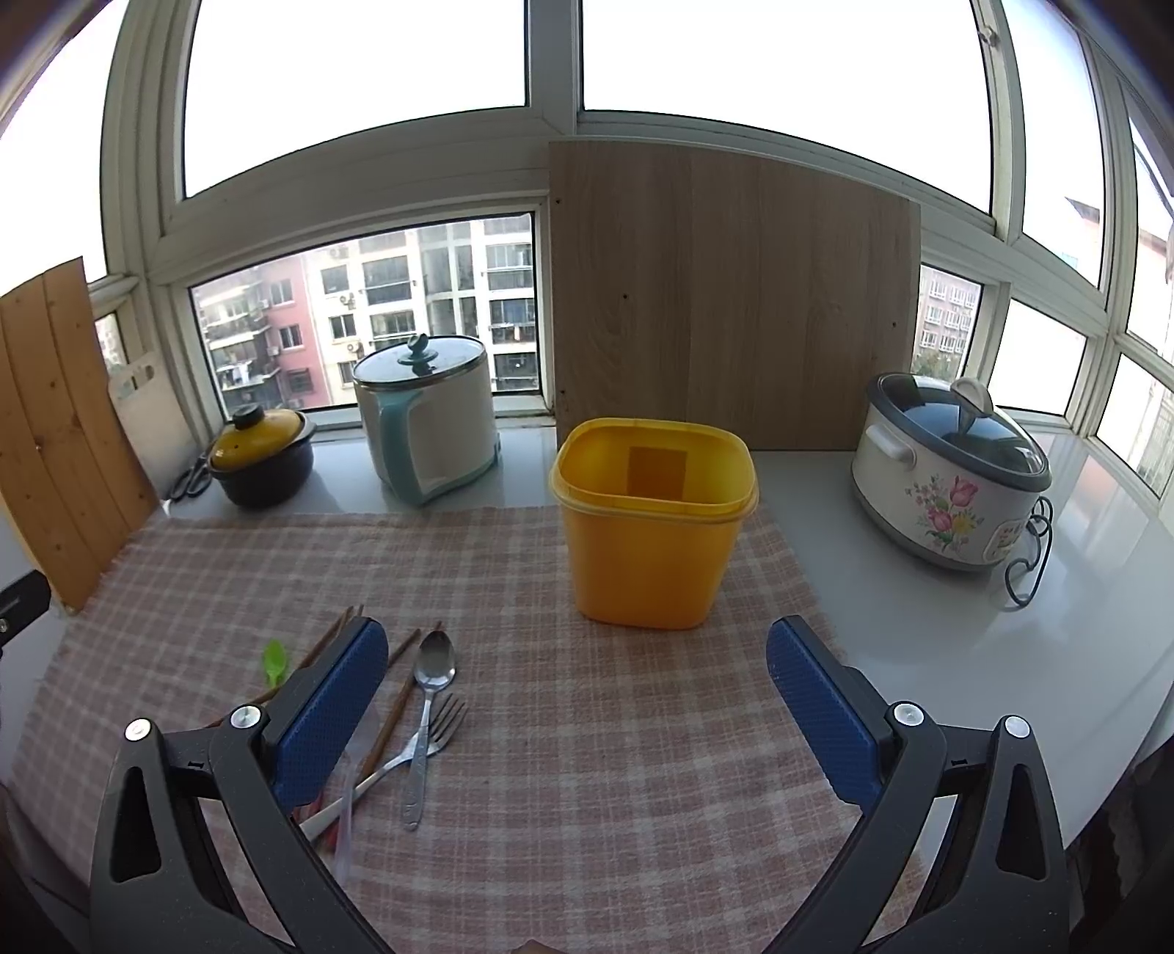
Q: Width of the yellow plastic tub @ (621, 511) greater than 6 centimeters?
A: yes
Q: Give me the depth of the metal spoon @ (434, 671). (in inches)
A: 12.7 inches
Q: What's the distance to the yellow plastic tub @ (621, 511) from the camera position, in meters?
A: 0.285 meters
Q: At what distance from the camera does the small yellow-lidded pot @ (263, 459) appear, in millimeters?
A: 468 millimeters
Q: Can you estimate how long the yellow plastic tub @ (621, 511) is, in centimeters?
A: 17.2 centimeters
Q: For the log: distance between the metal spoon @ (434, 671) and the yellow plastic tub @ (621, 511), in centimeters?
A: 19.5 centimeters
